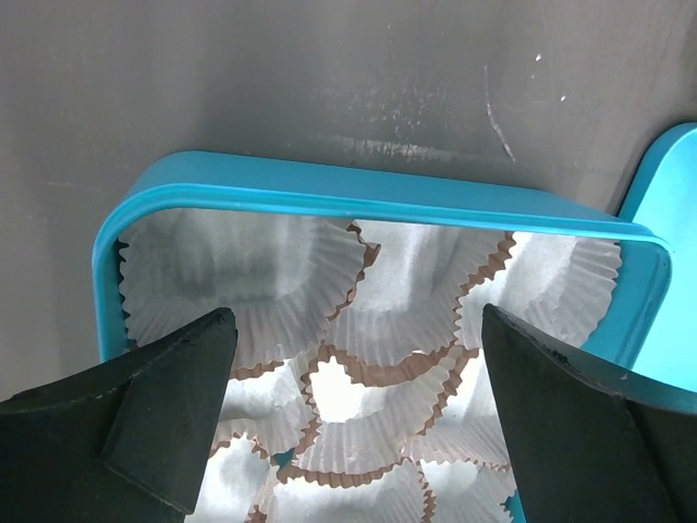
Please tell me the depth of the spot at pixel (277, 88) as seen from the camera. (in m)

0.143 m

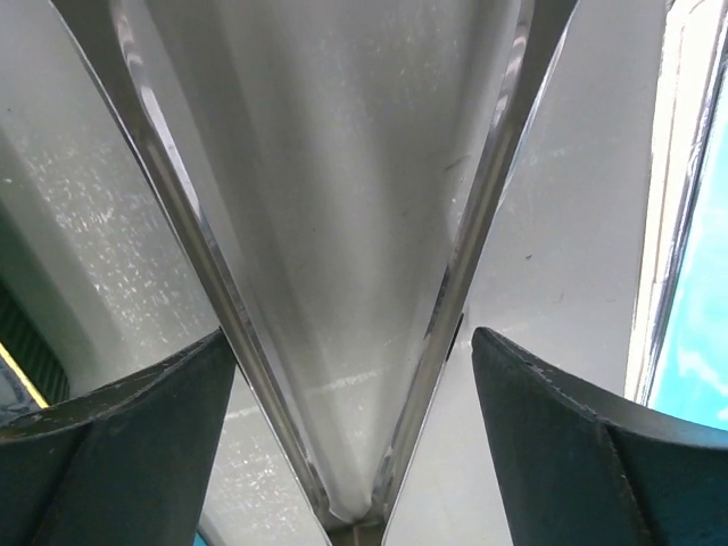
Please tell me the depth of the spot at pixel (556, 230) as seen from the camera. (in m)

0.144 m

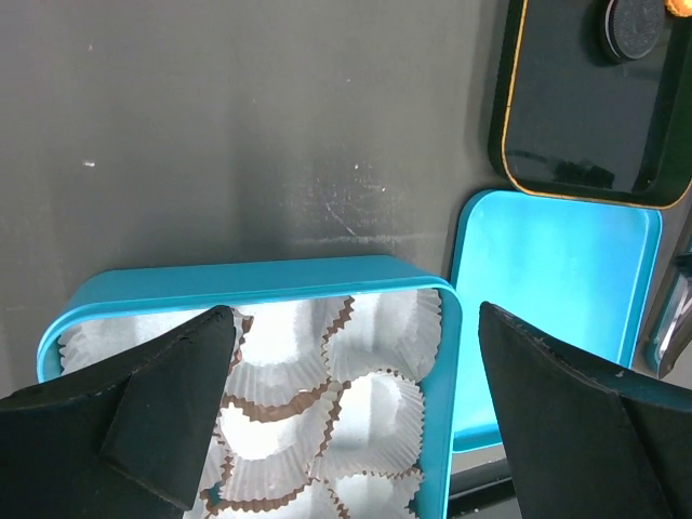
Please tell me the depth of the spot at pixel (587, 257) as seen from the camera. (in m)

0.318 m

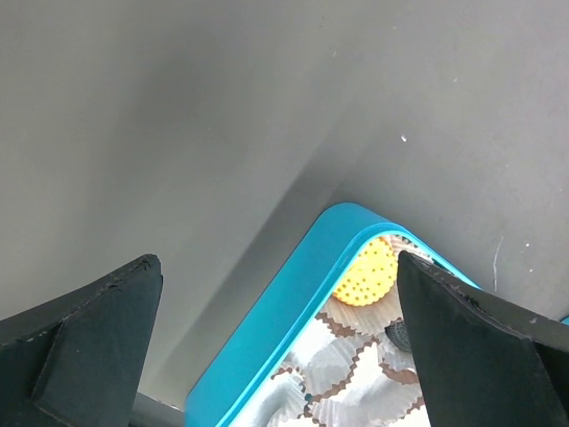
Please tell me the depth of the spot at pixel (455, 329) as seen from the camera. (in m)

0.100 m

